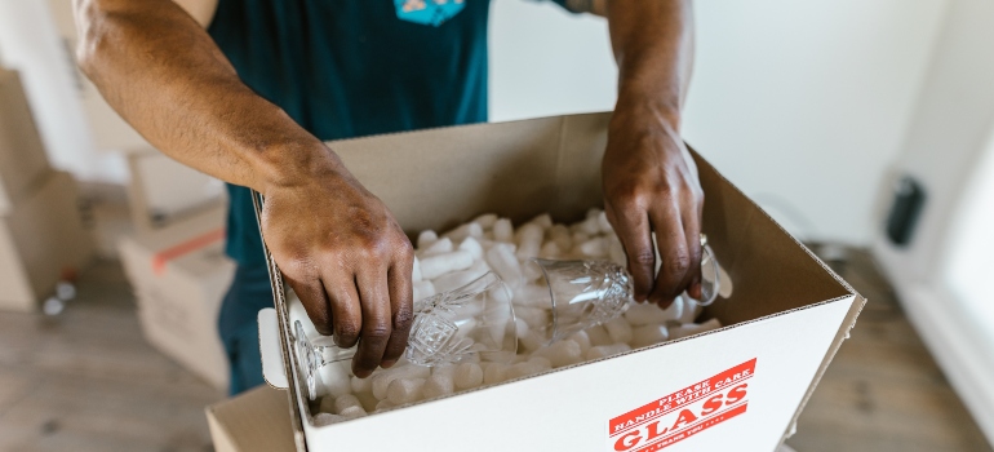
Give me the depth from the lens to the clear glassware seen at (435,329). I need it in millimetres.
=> 795 mm
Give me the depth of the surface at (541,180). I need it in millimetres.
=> 1027 mm
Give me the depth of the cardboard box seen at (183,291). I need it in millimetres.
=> 1792 mm
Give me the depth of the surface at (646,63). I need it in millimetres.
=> 1006 mm
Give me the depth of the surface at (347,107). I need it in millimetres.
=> 1137 mm
